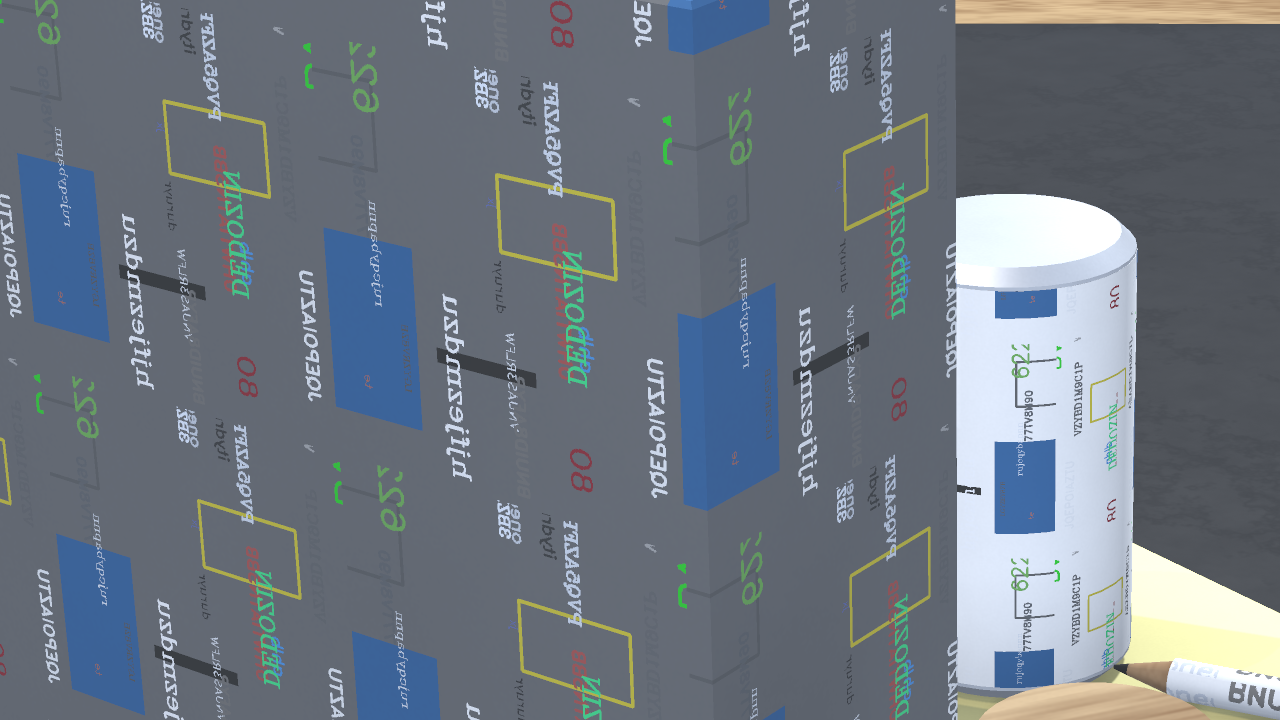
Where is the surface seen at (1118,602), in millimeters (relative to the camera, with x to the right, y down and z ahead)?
(128, 65, 960)

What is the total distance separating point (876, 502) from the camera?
18.99 inches

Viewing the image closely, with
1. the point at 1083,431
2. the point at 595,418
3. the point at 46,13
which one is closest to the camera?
the point at 595,418

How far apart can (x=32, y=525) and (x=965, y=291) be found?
0.418 meters

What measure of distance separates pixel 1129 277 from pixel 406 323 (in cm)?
48.2

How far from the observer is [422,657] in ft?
1.617

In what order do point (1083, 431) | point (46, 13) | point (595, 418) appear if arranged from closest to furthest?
point (595, 418) < point (46, 13) < point (1083, 431)

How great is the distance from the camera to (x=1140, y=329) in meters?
3.289

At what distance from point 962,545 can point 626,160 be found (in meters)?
0.513

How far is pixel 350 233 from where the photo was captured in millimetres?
476

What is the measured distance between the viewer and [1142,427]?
3.073 m

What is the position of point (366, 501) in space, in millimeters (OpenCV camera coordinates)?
(-37, 19, 490)

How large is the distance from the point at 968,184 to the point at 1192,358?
52.8 centimetres

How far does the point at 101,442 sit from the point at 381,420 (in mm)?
58

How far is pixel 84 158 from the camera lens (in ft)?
1.655

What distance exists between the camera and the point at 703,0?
42.9 centimetres

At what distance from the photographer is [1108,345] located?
0.928m

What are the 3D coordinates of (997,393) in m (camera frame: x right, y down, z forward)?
(0.092, 0.009, 0.923)

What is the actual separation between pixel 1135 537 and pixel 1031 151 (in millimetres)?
987

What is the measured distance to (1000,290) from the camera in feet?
2.994

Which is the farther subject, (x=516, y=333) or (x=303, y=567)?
(x=303, y=567)

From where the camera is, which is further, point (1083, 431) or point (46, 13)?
point (1083, 431)

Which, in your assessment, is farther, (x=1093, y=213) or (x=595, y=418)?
(x=1093, y=213)
